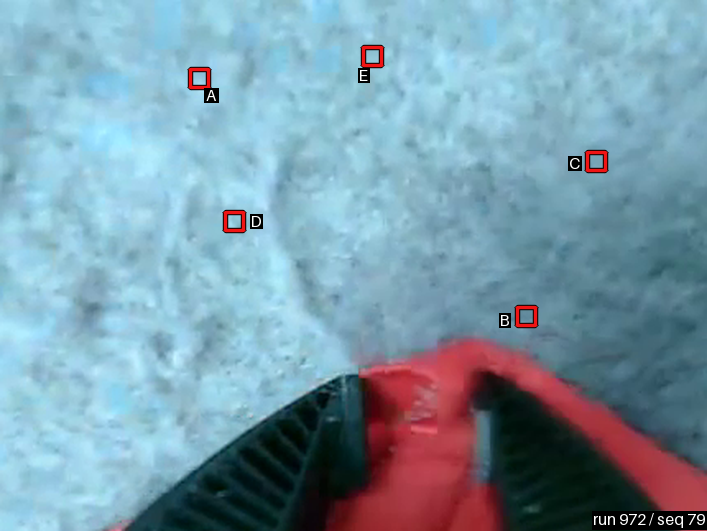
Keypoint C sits 114 millimeters from the camera.
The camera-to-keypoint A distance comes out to 116 millimeters.
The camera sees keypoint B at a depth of 126 millimeters.
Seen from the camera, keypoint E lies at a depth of 112 millimeters.
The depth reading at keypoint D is 124 millimeters.
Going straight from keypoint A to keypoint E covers 27 millimeters.
